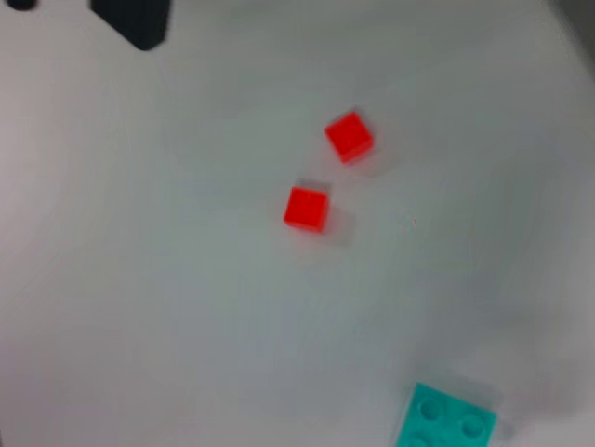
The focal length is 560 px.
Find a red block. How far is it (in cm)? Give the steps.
Pixel: (307, 211)
Opposite edges: (287, 204), (327, 214)
Size in pixels = √((327 - 287)² + (214 - 204)²) = 41 px
Physical size ≈ 1.8 cm
Depth = focal length · physical size / size in pixels = 560 · 1.8 / 41 = 24.6 cm
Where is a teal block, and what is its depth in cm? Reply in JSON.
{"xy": [441, 419], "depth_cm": 22.1}
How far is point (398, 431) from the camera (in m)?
0.23
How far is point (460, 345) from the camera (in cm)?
23.2
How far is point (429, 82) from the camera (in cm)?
26.2
